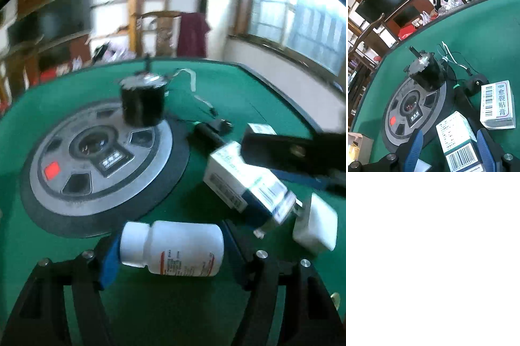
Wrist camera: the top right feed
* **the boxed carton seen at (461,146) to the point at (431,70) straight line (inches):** 5.7
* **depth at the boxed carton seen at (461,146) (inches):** 4.7
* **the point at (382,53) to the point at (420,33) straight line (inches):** 22.9
